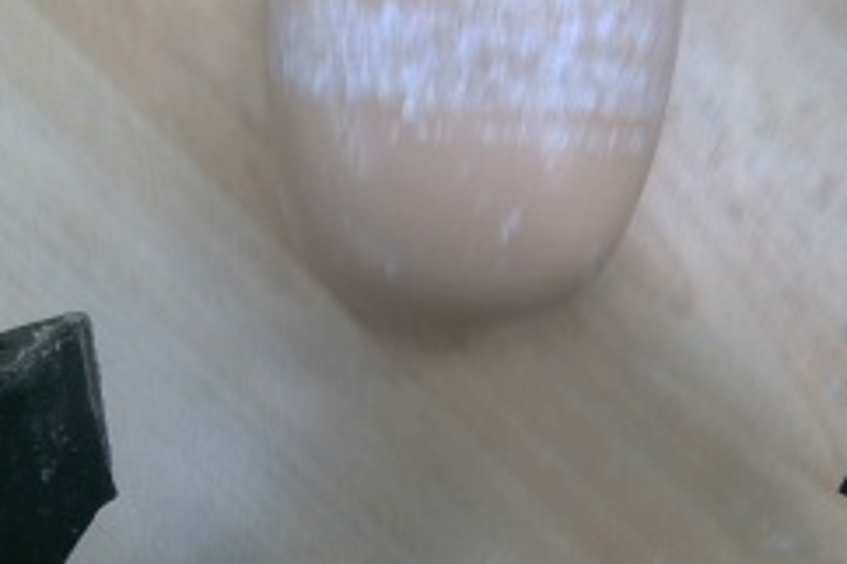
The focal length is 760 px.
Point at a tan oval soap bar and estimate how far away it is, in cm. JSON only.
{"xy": [477, 8], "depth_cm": 9.7}
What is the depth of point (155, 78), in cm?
12.5
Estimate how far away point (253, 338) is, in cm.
13.4
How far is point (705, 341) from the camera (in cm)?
13.5
